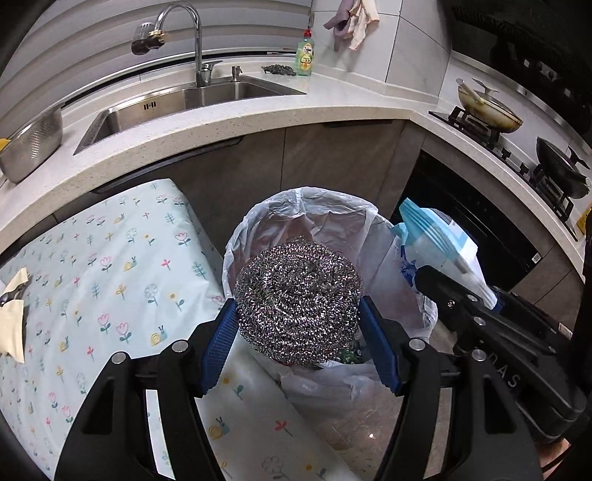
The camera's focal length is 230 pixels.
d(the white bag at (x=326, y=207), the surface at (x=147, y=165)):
301 mm
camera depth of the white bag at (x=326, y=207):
309 mm
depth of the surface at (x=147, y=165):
306 mm
